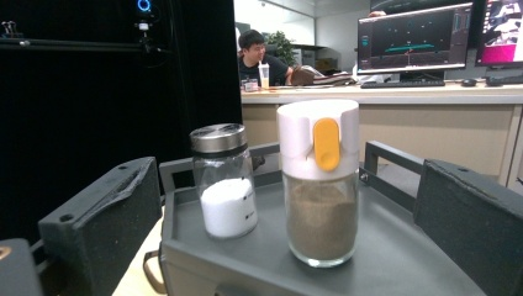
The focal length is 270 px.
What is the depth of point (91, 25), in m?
1.13
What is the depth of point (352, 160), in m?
0.17
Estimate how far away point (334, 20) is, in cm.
492.3
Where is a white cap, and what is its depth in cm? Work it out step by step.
Position in the image: (318, 122)
Opposite edges: (280, 139), (358, 139)
Size in pixels = 358 - 280 = 78 px
Real size ≈ 4.9 cm
Distance from the camera = focal length * real size / size in pixels = 270 * 4.9 / 78 = 17.0 cm
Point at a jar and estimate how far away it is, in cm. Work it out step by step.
Position in the image: (222, 160)
Opposite edges: (194, 185), (252, 177)
Size in pixels = sqrt((252 - 194)^2 + (185 - 177)^2) = 59 px
Real size ≈ 5.4 cm
Distance from the camera = focal length * real size / size in pixels = 270 * 5.4 / 59 = 24.7 cm
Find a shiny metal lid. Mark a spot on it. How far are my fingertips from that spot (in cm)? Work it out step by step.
Where the fingertips would meet: pixel (282, 163), depth ≈ 11.2 cm
Shiny metal lid: pixel (218, 138), depth ≈ 22.4 cm
Forward = object depth - fingertip depth = 22.4 - 11.2 = 11.2 cm
Right of the fingertips ≈ -4.4 cm
Down from the fingertips ≈ -1.4 cm
Straight-line distance = sqrt(forward^2 + right^2 + down^2) = sqrt(11.2^2 + (-4.4)^2 + (-1.4)^2) = 12.1 cm
